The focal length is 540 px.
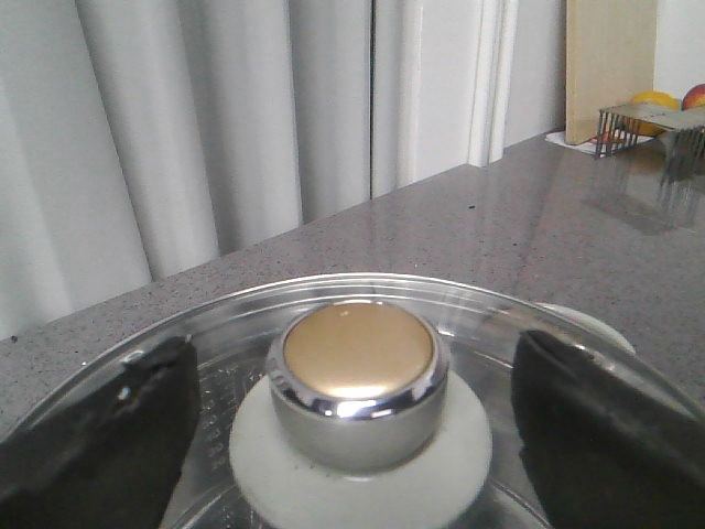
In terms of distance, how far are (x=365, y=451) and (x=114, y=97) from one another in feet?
1.413

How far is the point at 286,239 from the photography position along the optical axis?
600mm

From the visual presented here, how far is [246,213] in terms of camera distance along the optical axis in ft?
2.087

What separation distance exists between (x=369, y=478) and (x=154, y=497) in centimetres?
5.1

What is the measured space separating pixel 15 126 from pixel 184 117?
13.6 cm

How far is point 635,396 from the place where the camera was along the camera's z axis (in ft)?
0.281

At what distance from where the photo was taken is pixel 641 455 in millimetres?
70

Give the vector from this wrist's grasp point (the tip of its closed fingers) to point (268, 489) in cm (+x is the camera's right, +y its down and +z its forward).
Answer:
(-1.9, 2.4, 1.0)

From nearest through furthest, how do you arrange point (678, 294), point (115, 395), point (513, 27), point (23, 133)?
point (115, 395), point (23, 133), point (678, 294), point (513, 27)

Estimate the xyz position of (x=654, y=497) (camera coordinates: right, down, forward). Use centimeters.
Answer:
(3.7, 3.1, 6.7)

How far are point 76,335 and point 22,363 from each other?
42mm

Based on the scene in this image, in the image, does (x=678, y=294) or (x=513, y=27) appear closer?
(x=678, y=294)

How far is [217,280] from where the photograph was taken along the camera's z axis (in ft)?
1.711

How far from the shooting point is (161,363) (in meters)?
0.095

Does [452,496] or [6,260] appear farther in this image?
[6,260]

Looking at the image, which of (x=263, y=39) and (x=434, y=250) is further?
(x=434, y=250)

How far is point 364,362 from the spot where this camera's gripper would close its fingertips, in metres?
0.018

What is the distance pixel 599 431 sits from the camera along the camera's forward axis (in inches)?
3.22

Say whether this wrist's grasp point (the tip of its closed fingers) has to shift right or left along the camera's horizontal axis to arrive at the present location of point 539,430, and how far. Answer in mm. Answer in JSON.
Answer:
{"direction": "right", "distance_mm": 35}

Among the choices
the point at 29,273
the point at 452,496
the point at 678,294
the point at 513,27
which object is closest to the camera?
the point at 452,496

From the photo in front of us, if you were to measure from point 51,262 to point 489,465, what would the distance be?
439 mm

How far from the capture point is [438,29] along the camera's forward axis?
702 mm

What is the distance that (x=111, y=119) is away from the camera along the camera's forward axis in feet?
1.537

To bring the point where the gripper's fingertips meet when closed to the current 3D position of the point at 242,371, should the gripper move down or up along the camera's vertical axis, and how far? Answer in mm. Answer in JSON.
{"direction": "down", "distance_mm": 25}

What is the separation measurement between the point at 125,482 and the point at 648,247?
621 mm

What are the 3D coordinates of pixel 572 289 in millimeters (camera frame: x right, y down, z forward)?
(207, 44, 517)

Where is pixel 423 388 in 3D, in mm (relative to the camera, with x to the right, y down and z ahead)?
(16, 34, 127)
